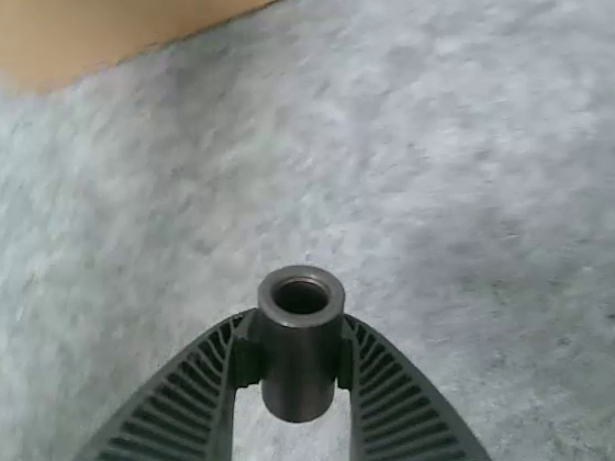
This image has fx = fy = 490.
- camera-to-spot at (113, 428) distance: 8.5cm.
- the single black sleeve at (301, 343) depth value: 10.9cm.
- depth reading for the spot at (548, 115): 21.6cm.
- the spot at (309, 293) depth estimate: 12.2cm.
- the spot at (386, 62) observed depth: 24.8cm.
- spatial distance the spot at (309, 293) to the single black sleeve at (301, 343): 1.6cm.
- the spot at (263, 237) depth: 23.7cm.
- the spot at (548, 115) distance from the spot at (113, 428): 20.8cm.
